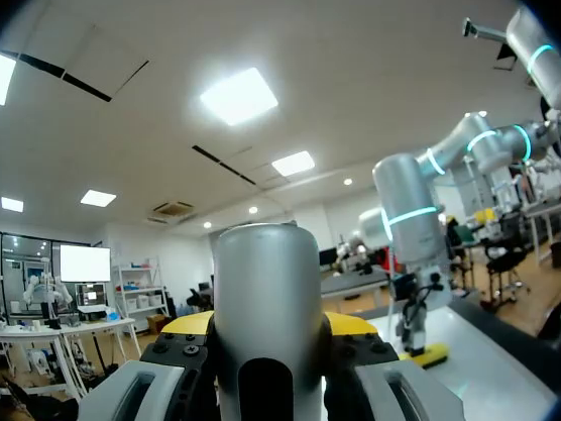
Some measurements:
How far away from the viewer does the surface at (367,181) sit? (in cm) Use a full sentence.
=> The surface at (367,181) appears at a camera distance of 473.1 cm.
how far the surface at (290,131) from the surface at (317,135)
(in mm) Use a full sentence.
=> The Euclidean distance from the surface at (290,131) to the surface at (317,135) measures 440 mm.
